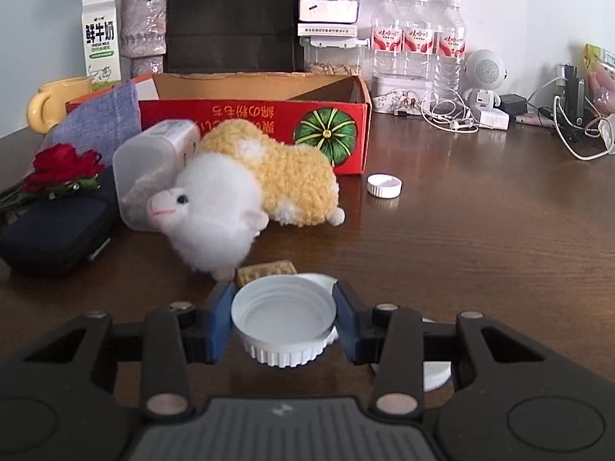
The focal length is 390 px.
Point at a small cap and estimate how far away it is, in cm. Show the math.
Position in the image: (384, 185)
Endpoints: (366, 186), (402, 186)
Span in pixels = 402 - 366 = 36 px
Physical span ≈ 3.1 cm
Depth = focal length · physical span / span in pixels = 390 · 3.1 / 36 = 33.6 cm
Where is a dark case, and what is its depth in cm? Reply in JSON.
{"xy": [55, 234], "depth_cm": 21.9}
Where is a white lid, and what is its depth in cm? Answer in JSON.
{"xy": [283, 318], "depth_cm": 13.1}
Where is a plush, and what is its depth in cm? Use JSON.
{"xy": [241, 187], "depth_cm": 22.8}
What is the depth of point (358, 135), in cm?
35.4
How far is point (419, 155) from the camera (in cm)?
44.1
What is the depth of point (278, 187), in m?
0.26
